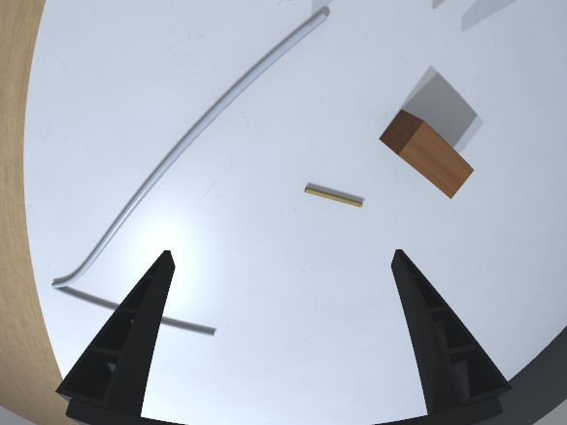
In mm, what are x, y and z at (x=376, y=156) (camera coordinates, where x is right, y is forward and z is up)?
(74, 232, 44)

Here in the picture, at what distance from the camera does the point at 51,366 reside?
1.446 meters

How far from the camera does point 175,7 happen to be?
0.165 metres

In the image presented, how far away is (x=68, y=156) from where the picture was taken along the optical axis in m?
0.210

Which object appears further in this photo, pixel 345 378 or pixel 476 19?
pixel 345 378

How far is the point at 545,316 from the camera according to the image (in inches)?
16.26

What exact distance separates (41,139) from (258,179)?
0.198 metres

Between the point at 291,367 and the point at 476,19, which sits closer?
the point at 476,19

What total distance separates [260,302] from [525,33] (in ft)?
1.218

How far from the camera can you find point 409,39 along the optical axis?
0.606 ft

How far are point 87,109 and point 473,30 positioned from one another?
1.023ft

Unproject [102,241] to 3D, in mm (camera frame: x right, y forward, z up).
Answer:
(-169, 248, -27)

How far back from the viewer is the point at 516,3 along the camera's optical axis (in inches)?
6.38

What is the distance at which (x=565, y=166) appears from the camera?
24.7cm

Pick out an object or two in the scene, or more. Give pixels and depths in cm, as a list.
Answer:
- block [426, 152]: 19.1 cm

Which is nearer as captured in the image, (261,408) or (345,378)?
(345,378)

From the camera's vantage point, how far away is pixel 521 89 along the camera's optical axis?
20.3 cm

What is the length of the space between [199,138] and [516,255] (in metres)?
0.390
